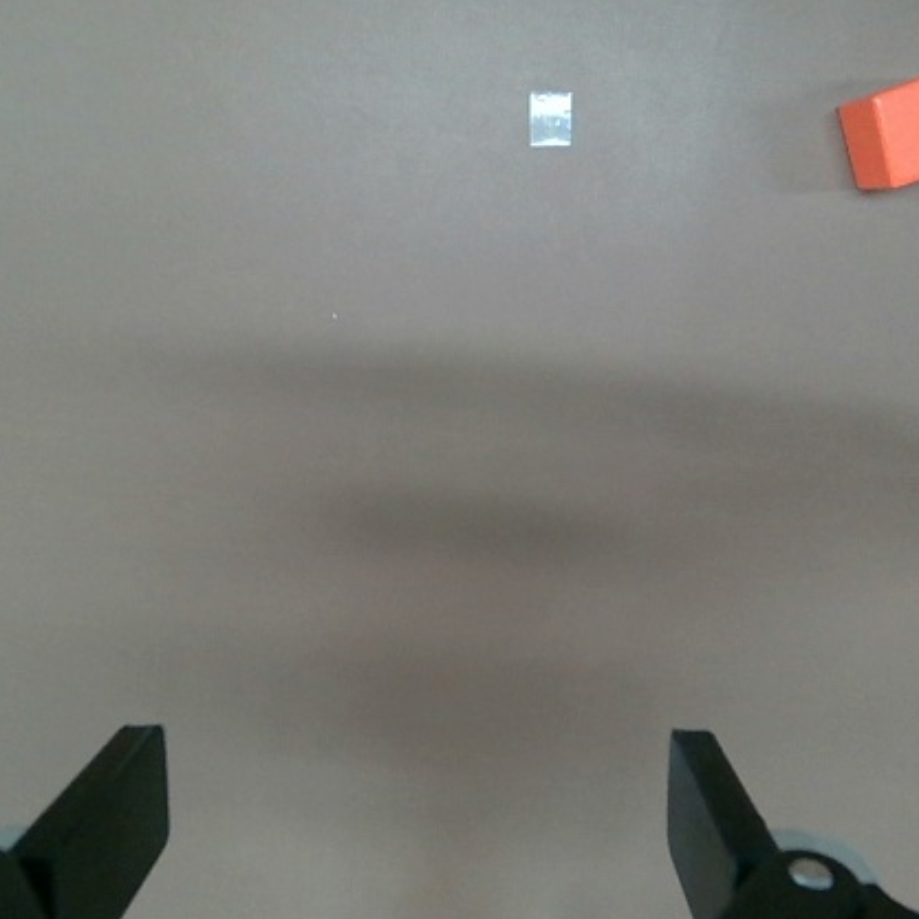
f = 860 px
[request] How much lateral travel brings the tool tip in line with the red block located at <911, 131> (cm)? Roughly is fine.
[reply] 24cm right or so.
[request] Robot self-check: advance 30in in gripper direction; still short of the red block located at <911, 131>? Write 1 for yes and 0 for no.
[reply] 0
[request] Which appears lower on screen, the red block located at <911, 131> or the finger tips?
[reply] The finger tips are lower in the 2D image.
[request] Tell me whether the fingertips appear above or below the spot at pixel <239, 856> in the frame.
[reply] In the frame, the fingertips are above the spot at pixel <239, 856>.
